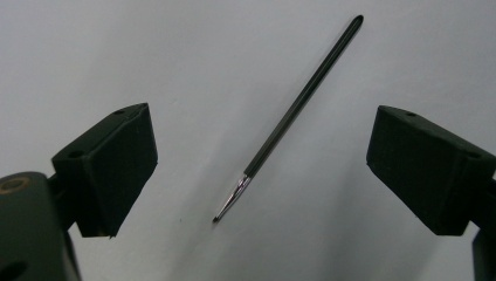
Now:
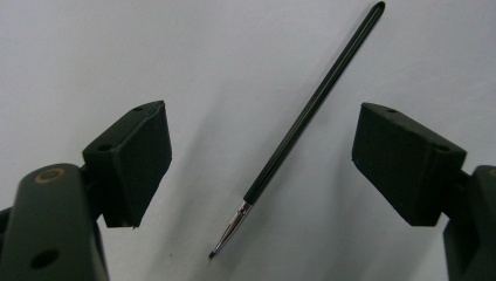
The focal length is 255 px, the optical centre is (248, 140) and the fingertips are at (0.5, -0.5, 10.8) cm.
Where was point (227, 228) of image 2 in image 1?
[229, 198]
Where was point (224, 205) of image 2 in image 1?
[226, 178]
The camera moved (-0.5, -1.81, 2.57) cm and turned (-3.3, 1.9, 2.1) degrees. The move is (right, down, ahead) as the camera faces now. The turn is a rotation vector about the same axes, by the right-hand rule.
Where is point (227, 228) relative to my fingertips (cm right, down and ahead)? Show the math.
Same point in image 1: (229, 198)
Lens distortion: small
Corrected for the turn = (229, 198) rotated by (3.3, -1.9, -2.1) degrees = (223, 184)
Parallax in y = 184 - 228 = -44 px
Pixels from centre = 184 - 140 = 44 px
Depth = (focal length * move down - pixels from centre * move ahead) / parallax = (255 * (-1.81) - 44 * 2.57) / (-44) = (-461.55 - 113.08) / (-44) = -574.63 / (-44) = 13.1 cm
Right of the camera = (x - centre x) * depth / focal length = (227 - 248) * 13.1 / 255 = -1.1 cm
Down from the camera = (y - centre y) * depth / focal length = (228 - 140) * 13.1 / 255 = 4.5 cm
Offset = (right, down, depth) - fingertips = (-1.1, 4.5, 13.1) - (0.5, -0.5, 10.8) = (-1.6, 5.0, 2.3) cm
Between the fingers? no
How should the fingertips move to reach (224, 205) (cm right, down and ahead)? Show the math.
Same point in image 1: (226, 178)
Lens distortion: small
Corrected for the turn = (226, 178) rotated by (3.3, -1.9, -2.1) degrees = (219, 164)
Parallax in y = 164 - 205 = -41 px
Pixels from centre = 164 - 140 = 24 px
Depth = (focal length * move down - pixels from centre * move ahead) / parallax = (255 * (-1.81) - 24 * 2.57) / (-41) = (-461.55 - 61.68) / (-41) = -523.23 / (-41) = 12.8 cm
Right of the camera = (x - centre x) * depth / focal length = (224 - 248) * 12.8 / 255 = -1.2 cm
Down from the camera = (y - centre y) * depth / focal length = (205 - 140) * 12.8 / 255 = 3.3 cm
Offset = (right, down, depth) - fingertips = (-1.2, 3.3, 12.8) - (0.5, -0.5, 10.8) = (-1.7, 3.8, 2.0) cm
Between the fingers? no
